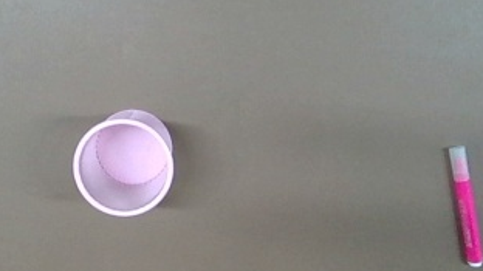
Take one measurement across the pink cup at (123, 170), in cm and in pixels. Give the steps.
Real size: about 9.6 cm
Opposite edges: (123, 112), (123, 216)
Size in pixels = 216 - 112 = 104 px
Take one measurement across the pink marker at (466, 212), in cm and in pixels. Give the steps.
Real size: about 13.0 cm
Opposite edges: (457, 148), (475, 267)
Size in pixels = sqrt((475 - 457)^2 + (267 - 148)^2) = 120 px
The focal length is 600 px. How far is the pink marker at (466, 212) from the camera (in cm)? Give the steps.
Depth = focal length * real size / size in pixels = 600 * 13.0 / 120 = 65.0 cm
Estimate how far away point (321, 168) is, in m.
0.628
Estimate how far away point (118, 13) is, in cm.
60.7
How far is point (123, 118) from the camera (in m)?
0.542
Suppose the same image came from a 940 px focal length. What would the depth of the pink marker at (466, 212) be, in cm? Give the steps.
Depth = focal length * real size / size in pixels = 940 * 13.0 / 120 = 101.8 cm
